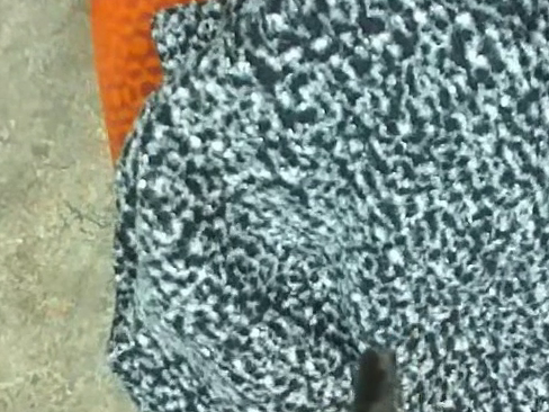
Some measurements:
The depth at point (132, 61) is 648 millimetres.
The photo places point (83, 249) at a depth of 1273 millimetres.
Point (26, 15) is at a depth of 1173 millimetres.
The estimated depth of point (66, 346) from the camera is 1336 millimetres.
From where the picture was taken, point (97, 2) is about 661 millimetres away.
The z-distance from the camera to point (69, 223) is 1261 millimetres.
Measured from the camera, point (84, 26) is 1165 millimetres away.
